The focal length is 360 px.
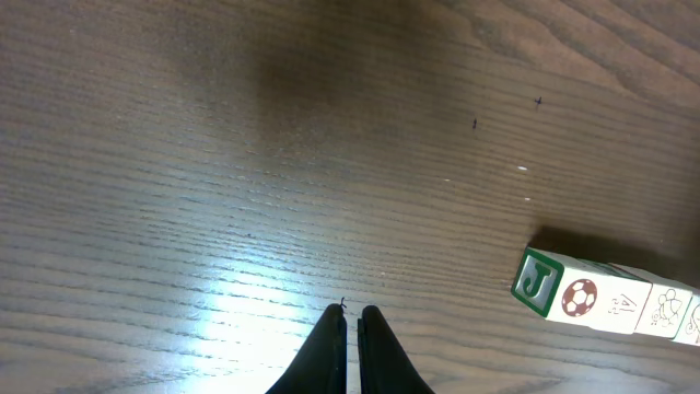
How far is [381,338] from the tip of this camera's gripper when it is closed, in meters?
0.024

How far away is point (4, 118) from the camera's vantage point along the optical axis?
0.455ft

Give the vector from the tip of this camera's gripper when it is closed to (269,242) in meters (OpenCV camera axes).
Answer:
(-0.039, -0.012, 0.075)

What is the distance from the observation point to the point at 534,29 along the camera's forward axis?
0.176 meters

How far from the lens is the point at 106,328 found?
163 mm

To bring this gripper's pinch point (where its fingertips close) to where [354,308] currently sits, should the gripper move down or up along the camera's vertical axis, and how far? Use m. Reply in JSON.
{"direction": "down", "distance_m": 0.024}

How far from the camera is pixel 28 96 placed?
139mm

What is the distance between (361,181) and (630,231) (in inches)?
6.83

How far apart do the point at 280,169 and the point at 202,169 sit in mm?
34

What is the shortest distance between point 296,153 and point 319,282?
0.066 metres

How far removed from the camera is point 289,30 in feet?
0.504

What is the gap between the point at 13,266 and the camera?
150 mm

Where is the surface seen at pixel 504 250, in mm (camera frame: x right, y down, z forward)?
(86, 29, 199)

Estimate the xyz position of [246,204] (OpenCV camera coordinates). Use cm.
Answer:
(-4.9, 0.3, 16.5)

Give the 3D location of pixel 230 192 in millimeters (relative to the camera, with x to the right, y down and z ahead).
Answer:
(-56, -3, 162)

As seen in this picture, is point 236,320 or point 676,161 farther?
point 676,161

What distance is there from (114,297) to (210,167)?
74mm

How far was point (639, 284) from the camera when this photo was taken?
18.5cm

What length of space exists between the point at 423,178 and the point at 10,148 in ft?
0.584

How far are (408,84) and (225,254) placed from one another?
0.387 feet

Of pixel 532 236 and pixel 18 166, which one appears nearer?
pixel 18 166

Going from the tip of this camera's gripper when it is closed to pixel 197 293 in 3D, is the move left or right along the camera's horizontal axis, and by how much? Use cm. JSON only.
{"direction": "left", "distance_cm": 7.3}

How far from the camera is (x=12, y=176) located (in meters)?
0.143

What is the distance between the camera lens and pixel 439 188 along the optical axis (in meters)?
0.183

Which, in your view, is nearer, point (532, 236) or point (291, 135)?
point (291, 135)
